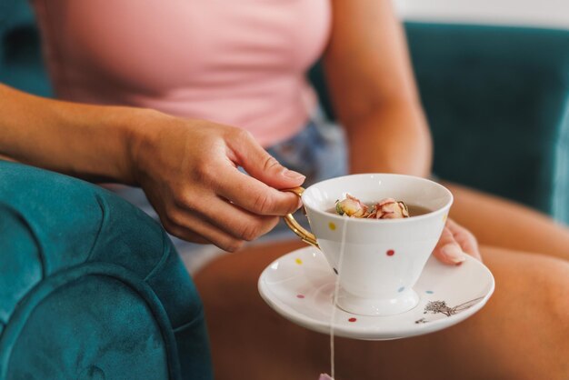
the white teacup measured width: 8.9 centimetres
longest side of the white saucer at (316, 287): 14.1 centimetres
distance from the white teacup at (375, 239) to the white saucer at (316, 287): 7.9 centimetres
